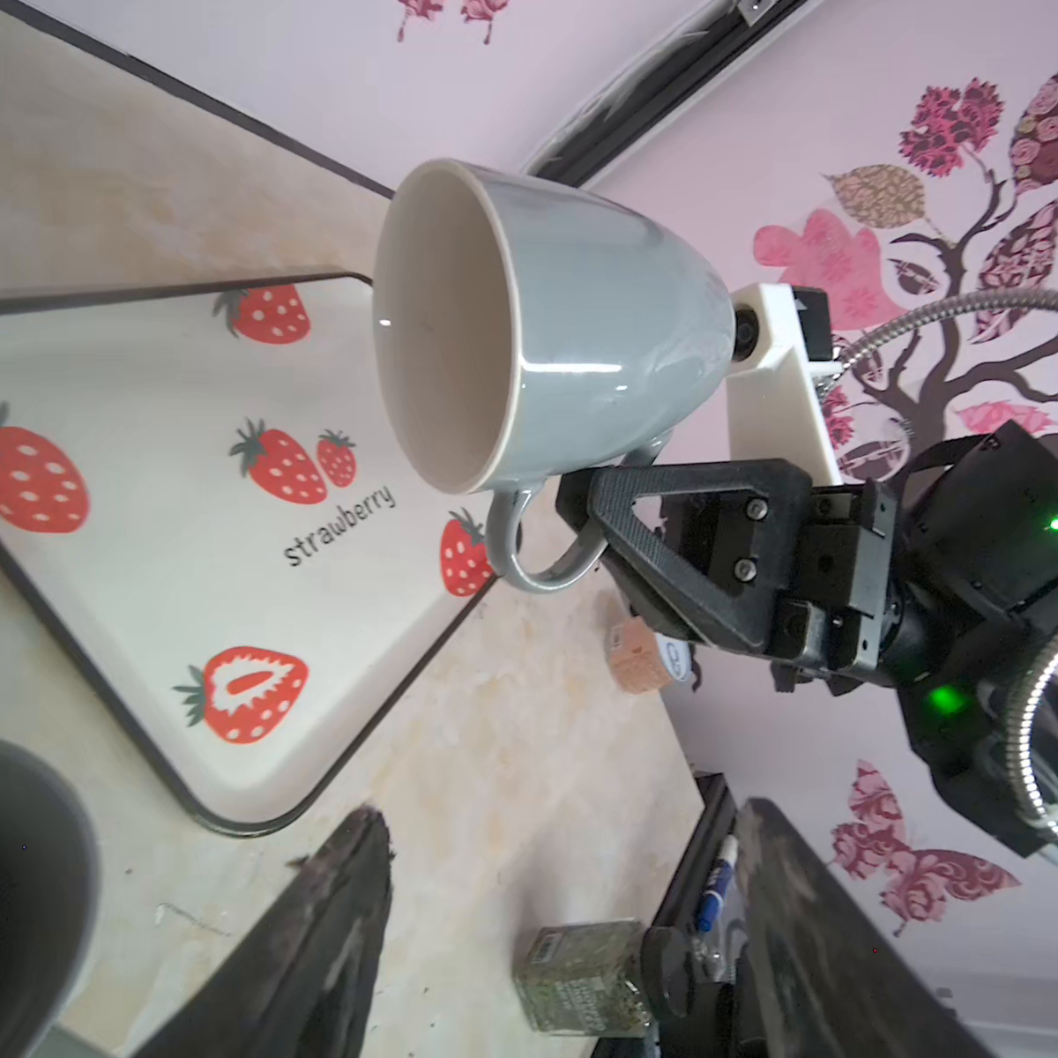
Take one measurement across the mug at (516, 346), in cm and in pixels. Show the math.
Actual size ≈ 9.1 cm
Endpoints: (425, 479), (615, 204)
Apparent size = √((615 - 425)² + (479 - 204)²) = 334 px
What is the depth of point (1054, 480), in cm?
22.2
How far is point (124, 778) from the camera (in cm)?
25.6
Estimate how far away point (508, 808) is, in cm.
43.4
